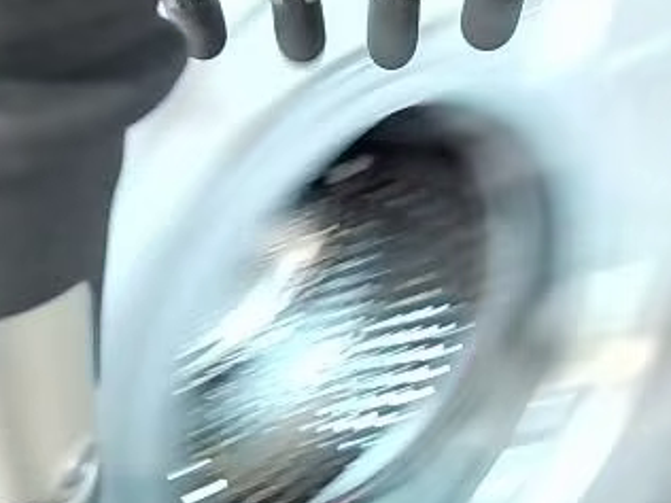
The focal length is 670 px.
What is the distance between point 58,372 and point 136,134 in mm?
182

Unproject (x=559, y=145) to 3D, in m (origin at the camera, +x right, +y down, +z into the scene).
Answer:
(0.136, -0.065, 0.402)

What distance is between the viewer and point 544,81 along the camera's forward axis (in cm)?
37.5

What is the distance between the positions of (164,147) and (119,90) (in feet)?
0.664

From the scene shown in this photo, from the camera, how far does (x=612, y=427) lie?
51.2 centimetres

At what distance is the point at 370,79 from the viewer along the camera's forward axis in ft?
1.017

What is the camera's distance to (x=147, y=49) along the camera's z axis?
0.220ft

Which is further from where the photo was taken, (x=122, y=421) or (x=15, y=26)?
(x=122, y=421)

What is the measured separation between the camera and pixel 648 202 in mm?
458

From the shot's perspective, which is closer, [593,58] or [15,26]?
[15,26]

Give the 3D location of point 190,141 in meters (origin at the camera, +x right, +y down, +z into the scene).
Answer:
(-0.058, -0.045, 0.268)

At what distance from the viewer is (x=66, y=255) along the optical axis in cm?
7.8

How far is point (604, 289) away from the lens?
18.31 inches

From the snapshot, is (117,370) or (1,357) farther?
(117,370)

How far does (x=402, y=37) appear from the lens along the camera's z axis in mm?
170

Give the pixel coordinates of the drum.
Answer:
(332, 342)

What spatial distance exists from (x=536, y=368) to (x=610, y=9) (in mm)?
239
